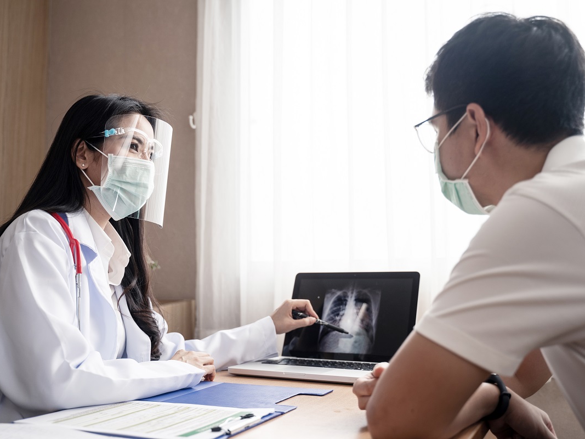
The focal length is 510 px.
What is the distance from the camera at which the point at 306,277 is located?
1.73m

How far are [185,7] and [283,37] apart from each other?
2.09 ft

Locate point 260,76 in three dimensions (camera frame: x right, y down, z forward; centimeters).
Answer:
(-16, -69, 245)

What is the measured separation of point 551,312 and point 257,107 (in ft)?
6.50

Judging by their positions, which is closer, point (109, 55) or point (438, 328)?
point (438, 328)

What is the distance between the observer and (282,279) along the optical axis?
224 centimetres

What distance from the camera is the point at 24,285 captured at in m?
1.01

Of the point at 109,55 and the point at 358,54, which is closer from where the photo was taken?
the point at 358,54

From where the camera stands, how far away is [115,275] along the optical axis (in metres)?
1.51

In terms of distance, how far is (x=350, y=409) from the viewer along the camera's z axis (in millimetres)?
965

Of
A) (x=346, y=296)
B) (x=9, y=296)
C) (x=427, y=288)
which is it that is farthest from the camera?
(x=427, y=288)

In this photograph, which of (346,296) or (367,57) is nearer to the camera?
(346,296)

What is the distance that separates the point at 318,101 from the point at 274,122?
0.22 meters

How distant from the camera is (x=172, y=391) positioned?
1.11m

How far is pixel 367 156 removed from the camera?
2205 mm

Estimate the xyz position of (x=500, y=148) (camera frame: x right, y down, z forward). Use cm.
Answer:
(34, -11, 83)

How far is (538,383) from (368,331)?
1.62ft

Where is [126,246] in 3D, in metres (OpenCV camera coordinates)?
(-0.55, 0.09, 1.66)

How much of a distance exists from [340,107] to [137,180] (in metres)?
1.12

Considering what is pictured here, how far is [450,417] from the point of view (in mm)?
668

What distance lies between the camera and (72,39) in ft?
9.44

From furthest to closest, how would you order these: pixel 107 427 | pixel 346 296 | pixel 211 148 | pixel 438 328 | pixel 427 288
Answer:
1. pixel 211 148
2. pixel 427 288
3. pixel 346 296
4. pixel 107 427
5. pixel 438 328

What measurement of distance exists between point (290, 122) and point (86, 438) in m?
1.81
